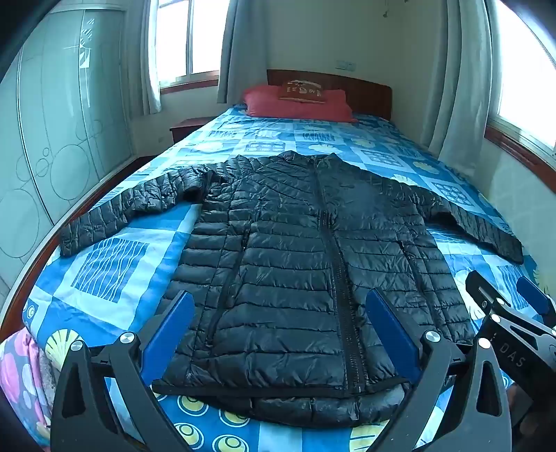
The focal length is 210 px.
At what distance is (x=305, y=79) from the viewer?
1497 millimetres

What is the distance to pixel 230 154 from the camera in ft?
2.458

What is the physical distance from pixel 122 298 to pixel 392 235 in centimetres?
48.0

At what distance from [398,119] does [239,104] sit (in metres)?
1.409

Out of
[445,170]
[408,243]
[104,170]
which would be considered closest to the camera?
[408,243]

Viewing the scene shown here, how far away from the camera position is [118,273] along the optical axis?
0.962 feet

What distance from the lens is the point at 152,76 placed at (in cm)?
137.6

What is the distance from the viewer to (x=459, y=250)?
0.355 m

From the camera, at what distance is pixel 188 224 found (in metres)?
0.401

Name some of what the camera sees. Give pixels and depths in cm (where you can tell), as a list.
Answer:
- small brown cushion [302, 92]: 133.3 cm
- blue patterned sheet [115, 264]: 30.7 cm
- black quilted puffer jacket [295, 264]: 30.2 cm
- wardrobe [52, 139]

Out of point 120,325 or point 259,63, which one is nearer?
point 120,325

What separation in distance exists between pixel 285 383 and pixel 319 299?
0.117m

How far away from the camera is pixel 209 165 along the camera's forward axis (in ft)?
1.920

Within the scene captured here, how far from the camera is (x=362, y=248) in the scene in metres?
0.332

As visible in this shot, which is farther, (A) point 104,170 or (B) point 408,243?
(A) point 104,170

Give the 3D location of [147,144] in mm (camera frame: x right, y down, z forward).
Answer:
(-1571, -1043, 1976)

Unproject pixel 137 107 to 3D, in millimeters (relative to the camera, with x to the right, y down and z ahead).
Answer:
(-1620, -1412, 1660)

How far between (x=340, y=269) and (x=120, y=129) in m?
2.669
